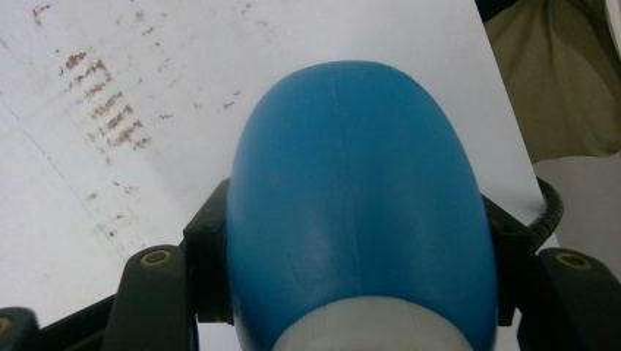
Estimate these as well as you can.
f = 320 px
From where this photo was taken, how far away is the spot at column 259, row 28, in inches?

Estimated at 8.0 in.

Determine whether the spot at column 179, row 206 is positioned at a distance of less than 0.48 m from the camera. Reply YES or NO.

YES

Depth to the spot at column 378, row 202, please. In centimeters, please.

That's 6.9 cm.

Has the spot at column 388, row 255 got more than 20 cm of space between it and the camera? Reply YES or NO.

NO

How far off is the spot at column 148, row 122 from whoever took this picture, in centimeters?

It's 22.0 cm away.

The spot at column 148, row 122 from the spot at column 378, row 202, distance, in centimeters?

Close to 20.3 cm.

